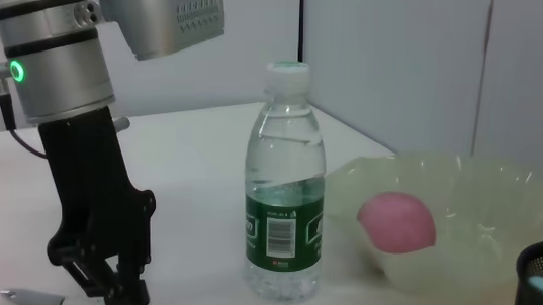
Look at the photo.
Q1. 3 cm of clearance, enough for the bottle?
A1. no

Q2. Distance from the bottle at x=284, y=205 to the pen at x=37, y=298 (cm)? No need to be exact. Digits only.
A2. 20

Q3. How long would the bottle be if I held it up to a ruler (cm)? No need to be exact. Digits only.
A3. 18

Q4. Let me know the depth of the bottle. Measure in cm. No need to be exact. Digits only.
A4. 44

